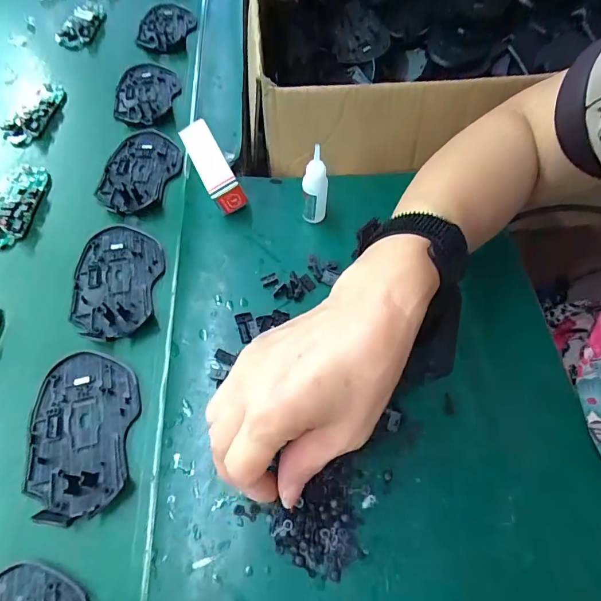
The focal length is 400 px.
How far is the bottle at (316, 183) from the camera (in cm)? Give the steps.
Edge pixels: (316, 143), (316, 224)
Real span ~ 6.9 cm
Apparent span = 224 - 143 = 81 px
Distance from the camera = focal length * real span / apparent span = 400 * 6.9 / 81 = 34.1 cm
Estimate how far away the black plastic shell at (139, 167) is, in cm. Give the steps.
Edge pixels: (165, 134), (113, 212)
Real span ~ 9.6 cm
Apparent span = sqrt((165 - 113)**2 + (212 - 134)**2) = 94 px
Distance from the camera = focal length * real span / apparent span = 400 * 9.6 / 94 = 40.9 cm
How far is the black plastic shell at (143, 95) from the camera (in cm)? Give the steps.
Edge pixels: (115, 92), (181, 92)
Real span ~ 7.8 cm
Apparent span = 181 - 115 = 66 px
Distance from the camera = focal length * real span / apparent span = 400 * 7.8 / 66 = 47.3 cm
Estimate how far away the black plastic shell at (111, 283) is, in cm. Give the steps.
Edge pixels: (117, 225), (117, 339)
Real span ~ 9.8 cm
Apparent span = 339 - 225 = 114 px
Distance from the camera = focal length * real span / apparent span = 400 * 9.8 / 114 = 34.4 cm
